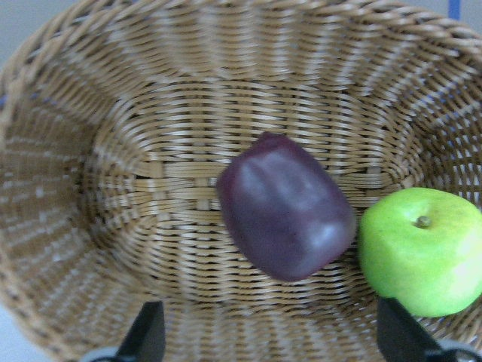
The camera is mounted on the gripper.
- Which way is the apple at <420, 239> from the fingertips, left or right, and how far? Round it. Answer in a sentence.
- Compared with the fingertips, the apple at <420, 239> sits off to the side by 10 centimetres right.
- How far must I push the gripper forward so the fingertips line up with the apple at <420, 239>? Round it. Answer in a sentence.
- Ignoring sideways offset, the apple at <420, 239> is ahead of the fingertips along the gripper's pointing direction by 5 centimetres.
